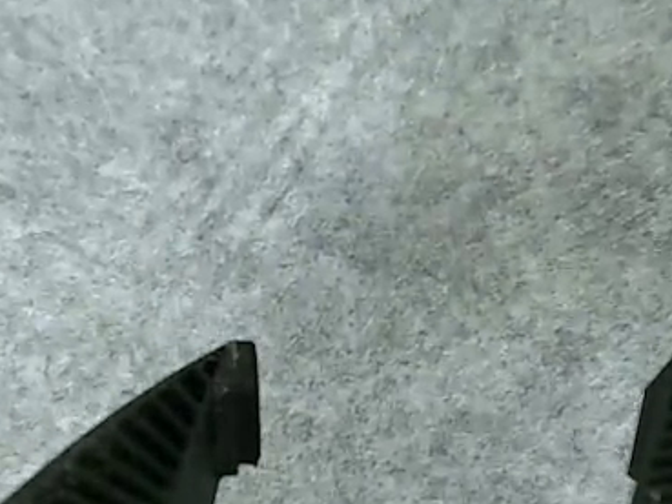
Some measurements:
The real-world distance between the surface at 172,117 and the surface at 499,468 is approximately 10 centimetres.
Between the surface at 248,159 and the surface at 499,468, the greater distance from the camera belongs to the surface at 499,468.
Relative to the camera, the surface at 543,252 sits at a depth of 16 centimetres.
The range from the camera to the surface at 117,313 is 16 centimetres.
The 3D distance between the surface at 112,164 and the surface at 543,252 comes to 8 centimetres.
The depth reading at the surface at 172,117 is 14 centimetres.
